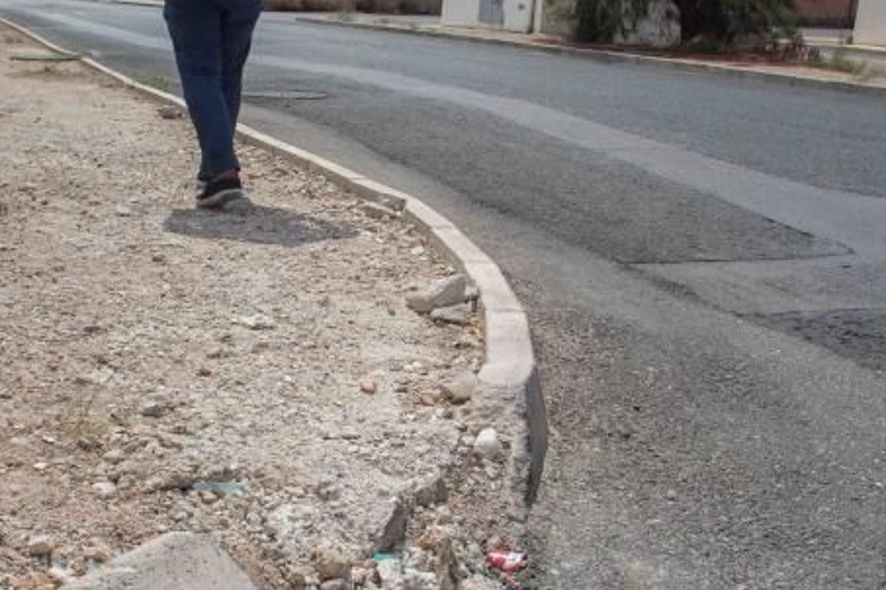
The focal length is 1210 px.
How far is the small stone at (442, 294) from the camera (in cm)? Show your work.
Edges: (406, 305), (472, 283)
Physical size: about 26.1 cm
Size in pixels = sqrt((472 - 406)^2 + (305 - 283)^2) = 70 px
Depth = focal length * physical size / size in pixels = 1210 * 26.1 / 70 = 451.2 cm
